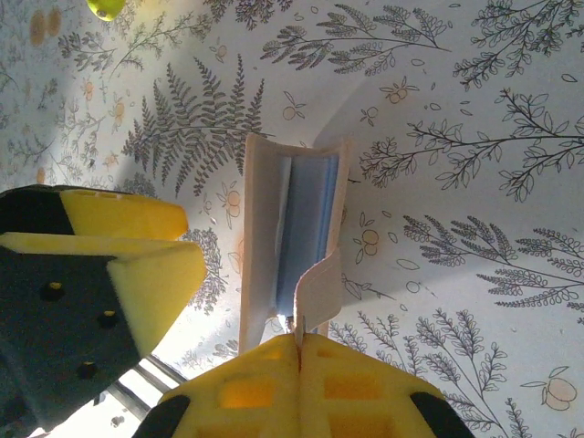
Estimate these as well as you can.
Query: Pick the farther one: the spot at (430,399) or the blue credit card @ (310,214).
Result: My answer is the blue credit card @ (310,214).
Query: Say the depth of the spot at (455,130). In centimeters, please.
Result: It's 16.1 centimeters away.
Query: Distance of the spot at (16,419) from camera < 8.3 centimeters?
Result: no
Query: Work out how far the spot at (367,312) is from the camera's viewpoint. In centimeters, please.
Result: That's 18.8 centimeters.
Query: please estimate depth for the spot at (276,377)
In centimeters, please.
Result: Around 7.0 centimeters.
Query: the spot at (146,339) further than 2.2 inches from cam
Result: yes
